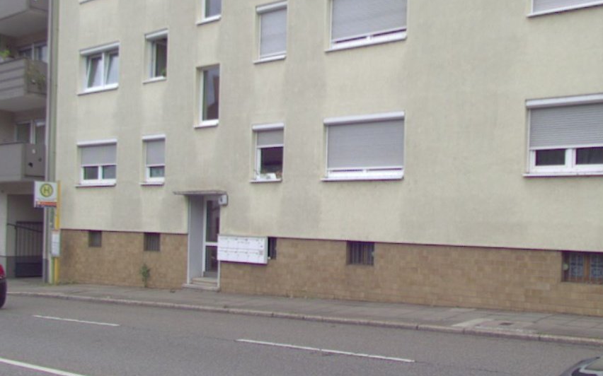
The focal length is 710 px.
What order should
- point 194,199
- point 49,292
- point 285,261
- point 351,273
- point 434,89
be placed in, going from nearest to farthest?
1. point 434,89
2. point 351,273
3. point 285,261
4. point 194,199
5. point 49,292

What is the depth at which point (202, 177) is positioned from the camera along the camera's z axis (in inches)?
749

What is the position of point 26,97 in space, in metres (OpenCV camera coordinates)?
(-9.11, -2.91, 24.00)

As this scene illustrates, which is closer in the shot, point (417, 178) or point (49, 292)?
point (417, 178)

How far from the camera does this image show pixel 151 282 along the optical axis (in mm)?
20275

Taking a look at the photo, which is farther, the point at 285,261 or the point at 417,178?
the point at 285,261

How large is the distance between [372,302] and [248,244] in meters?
3.94

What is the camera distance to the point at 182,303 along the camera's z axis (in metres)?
16.8

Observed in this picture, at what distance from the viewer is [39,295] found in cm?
2005

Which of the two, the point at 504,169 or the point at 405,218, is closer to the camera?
the point at 504,169

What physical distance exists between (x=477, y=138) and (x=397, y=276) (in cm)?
329

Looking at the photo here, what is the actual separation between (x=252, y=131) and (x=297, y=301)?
174 inches

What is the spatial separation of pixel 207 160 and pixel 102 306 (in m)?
4.54

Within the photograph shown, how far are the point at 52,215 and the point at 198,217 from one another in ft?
23.0

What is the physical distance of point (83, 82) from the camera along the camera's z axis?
23363mm

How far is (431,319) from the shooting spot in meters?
12.7

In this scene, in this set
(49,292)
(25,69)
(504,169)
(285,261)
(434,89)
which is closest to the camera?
(504,169)

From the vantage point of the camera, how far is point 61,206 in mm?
23599

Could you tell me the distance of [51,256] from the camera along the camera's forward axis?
23.3m

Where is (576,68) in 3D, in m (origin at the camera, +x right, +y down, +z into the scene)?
(4.91, -2.06, 12.51)

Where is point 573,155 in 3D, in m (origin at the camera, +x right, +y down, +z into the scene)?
(4.93, -0.58, 12.63)

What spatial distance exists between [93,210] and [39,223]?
19.3 ft

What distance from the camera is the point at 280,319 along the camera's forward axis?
13884mm
